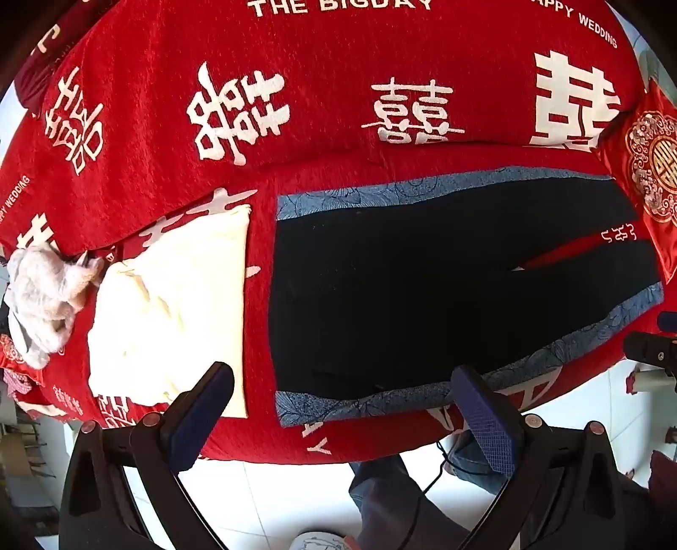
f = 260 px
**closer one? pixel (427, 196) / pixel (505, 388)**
Pretty sure it's pixel (505, 388).

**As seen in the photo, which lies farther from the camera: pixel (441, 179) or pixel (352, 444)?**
Probably pixel (441, 179).

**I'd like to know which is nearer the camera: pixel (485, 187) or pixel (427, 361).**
Should be pixel (427, 361).

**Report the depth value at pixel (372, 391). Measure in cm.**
Roughly 29.4 centimeters from the viewpoint.

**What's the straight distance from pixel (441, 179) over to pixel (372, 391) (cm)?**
Close to 36.6 centimeters.

